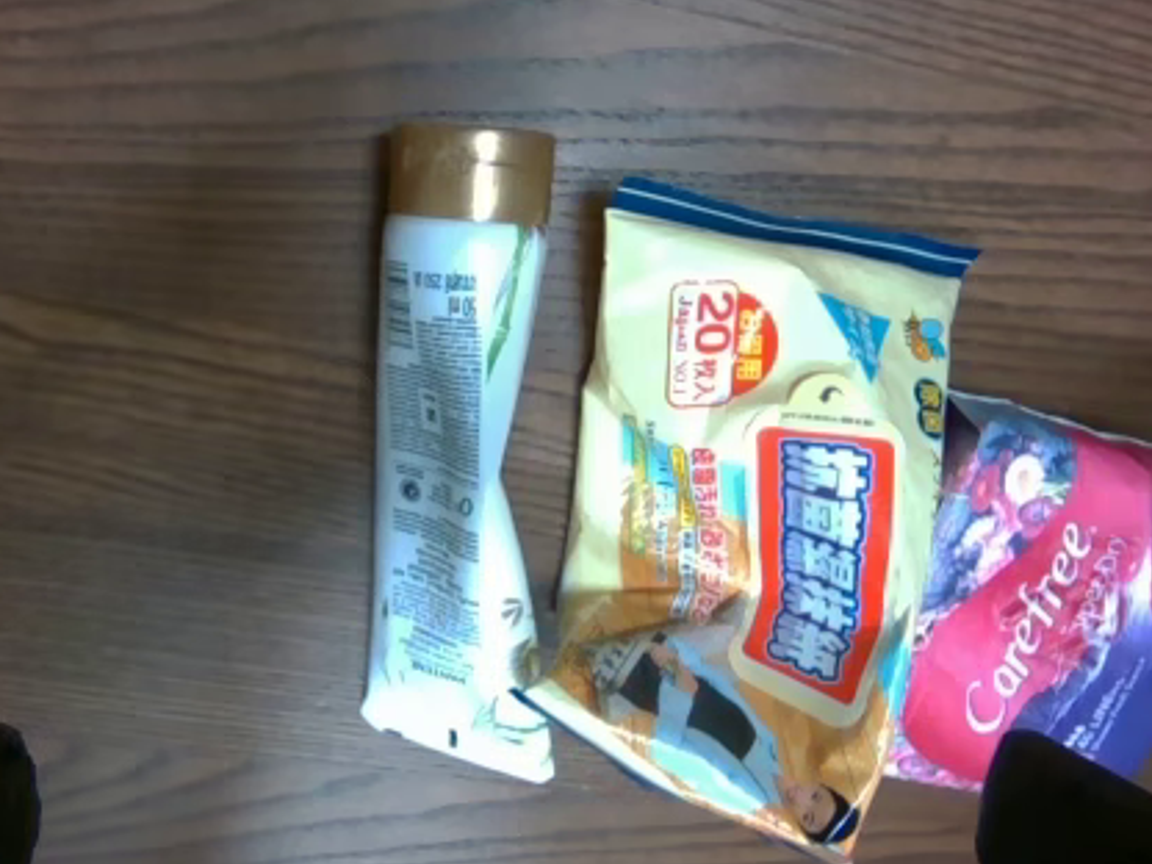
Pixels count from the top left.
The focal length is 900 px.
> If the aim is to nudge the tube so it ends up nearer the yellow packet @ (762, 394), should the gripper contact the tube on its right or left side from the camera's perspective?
left
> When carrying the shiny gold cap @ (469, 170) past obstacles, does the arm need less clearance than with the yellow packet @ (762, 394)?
yes
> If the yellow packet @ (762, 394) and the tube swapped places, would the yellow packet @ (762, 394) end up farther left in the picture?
yes
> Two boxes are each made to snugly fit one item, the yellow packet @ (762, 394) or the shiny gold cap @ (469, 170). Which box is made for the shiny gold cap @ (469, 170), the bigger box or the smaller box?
the smaller box
